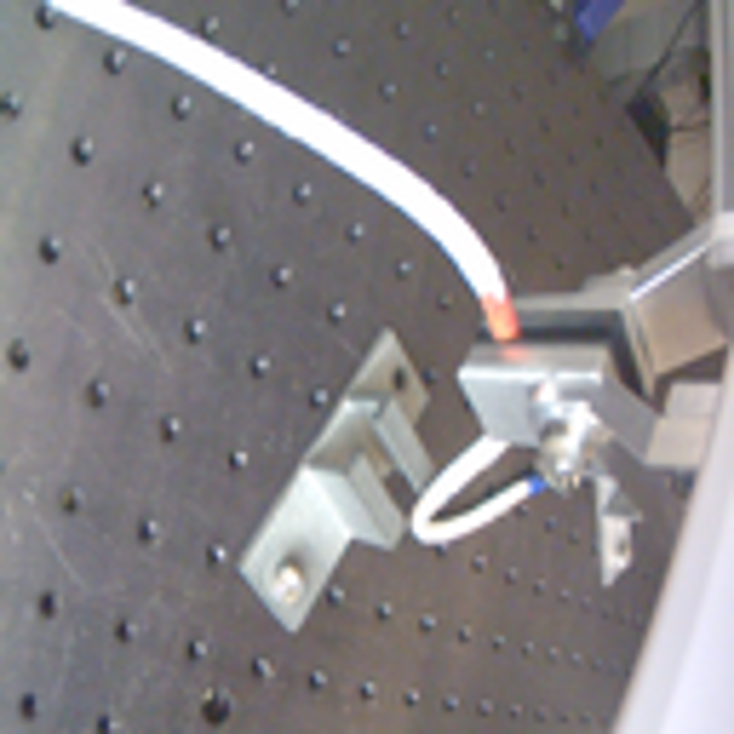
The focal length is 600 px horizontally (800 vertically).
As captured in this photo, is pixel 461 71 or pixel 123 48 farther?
pixel 461 71

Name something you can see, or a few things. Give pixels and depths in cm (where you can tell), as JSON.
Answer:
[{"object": "grey clip", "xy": [346, 478], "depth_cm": 18.9}, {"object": "cable", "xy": [323, 134]}]

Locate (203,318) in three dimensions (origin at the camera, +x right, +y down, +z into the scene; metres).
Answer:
(-0.051, -0.011, 0.189)

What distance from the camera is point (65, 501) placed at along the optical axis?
161 mm

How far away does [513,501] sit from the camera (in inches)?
10.70

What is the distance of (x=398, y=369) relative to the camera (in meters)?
0.238

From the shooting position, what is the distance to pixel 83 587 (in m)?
0.163

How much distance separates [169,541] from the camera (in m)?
0.180

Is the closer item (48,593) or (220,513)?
(48,593)

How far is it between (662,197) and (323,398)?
30.4 centimetres

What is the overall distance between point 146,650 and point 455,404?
147mm

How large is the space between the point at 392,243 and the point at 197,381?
0.091 m

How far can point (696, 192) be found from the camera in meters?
1.224

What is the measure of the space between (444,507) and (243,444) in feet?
0.314

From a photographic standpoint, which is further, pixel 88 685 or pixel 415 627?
pixel 415 627

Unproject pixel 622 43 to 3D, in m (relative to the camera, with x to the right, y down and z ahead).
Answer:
(0.430, -0.400, 0.883)

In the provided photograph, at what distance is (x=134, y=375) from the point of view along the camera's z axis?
0.575 ft

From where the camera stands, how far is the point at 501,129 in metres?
0.280
